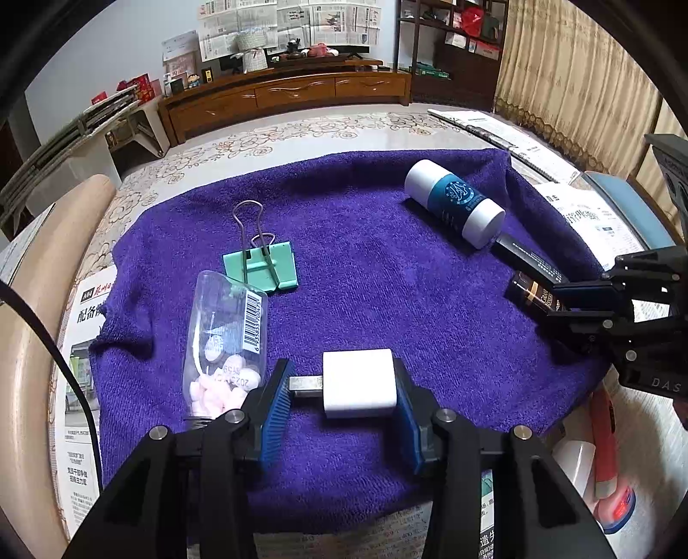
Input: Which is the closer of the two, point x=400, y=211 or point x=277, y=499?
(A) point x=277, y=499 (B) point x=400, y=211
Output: (A)
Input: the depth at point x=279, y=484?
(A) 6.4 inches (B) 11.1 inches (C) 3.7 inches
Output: (C)
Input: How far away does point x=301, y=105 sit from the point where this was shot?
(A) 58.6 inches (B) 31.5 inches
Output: (A)
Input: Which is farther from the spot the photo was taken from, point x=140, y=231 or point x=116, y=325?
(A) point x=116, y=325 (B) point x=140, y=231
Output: (B)
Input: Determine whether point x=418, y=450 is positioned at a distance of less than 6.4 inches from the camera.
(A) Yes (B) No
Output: (A)
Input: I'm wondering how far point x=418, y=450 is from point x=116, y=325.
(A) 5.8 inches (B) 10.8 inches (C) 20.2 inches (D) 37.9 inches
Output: (A)
